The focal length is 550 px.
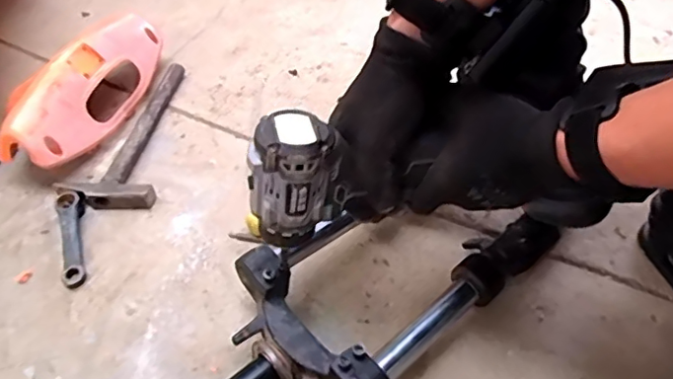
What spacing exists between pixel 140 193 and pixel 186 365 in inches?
8.81

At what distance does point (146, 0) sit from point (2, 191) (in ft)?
1.660

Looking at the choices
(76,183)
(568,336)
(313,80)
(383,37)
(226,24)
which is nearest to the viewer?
(383,37)

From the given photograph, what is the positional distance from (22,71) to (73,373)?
0.535 meters

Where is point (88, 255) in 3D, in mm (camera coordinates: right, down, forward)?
(-270, 71, 605)

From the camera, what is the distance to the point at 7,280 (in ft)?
1.944

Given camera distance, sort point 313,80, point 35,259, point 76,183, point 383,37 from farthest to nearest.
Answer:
point 313,80, point 76,183, point 35,259, point 383,37

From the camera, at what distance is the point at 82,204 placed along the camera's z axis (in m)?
0.644

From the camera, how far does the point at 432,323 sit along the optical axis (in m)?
0.476

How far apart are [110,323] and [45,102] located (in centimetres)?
29.8

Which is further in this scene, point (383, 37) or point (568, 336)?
point (568, 336)

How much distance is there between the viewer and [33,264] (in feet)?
1.965

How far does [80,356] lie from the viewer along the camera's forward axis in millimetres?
521

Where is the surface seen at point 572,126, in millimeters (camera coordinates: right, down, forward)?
(136, -36, 317)

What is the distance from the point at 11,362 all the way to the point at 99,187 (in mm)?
209

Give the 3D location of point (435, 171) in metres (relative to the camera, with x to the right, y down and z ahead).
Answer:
(0.074, -0.014, 0.410)

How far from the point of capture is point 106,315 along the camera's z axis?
55.1 cm

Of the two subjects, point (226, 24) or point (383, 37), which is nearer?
point (383, 37)

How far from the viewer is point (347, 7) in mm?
941

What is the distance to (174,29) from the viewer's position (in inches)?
37.05

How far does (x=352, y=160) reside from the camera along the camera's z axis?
1.342 feet

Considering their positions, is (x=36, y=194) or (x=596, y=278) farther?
(x=36, y=194)

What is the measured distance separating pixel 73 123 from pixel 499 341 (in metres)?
0.554
